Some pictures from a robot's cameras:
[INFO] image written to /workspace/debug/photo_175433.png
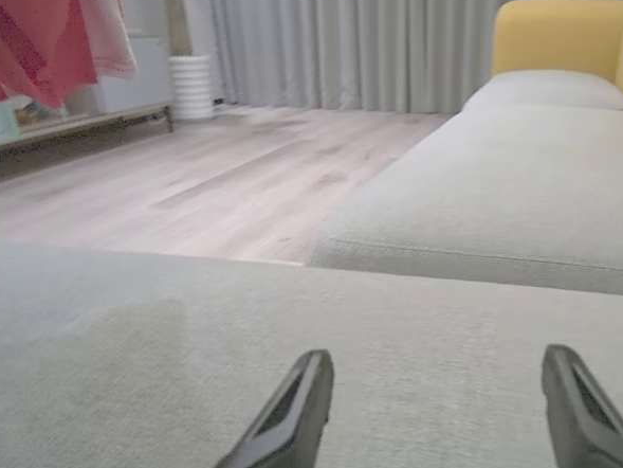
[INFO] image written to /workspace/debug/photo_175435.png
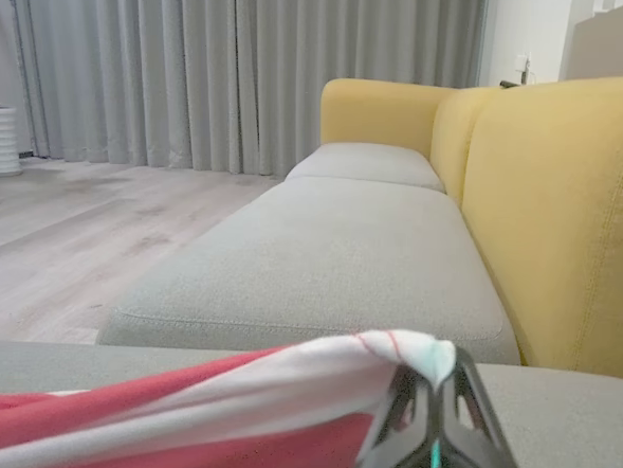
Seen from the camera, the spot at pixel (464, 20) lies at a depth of 3567 mm.
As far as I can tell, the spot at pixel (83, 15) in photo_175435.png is 3910 mm from the camera.
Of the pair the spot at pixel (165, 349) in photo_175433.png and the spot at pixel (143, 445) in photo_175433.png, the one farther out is the spot at pixel (165, 349) in photo_175433.png.
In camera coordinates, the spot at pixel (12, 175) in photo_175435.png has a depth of 3453 mm.
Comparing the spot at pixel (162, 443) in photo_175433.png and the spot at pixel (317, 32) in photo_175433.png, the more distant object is the spot at pixel (317, 32) in photo_175433.png.
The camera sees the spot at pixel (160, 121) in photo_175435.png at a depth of 3985 mm.
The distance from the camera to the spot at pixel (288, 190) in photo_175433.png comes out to 2065 mm.
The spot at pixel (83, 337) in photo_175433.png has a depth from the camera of 351 mm.
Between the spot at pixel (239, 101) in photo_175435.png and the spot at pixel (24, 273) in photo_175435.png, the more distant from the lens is the spot at pixel (239, 101) in photo_175435.png.
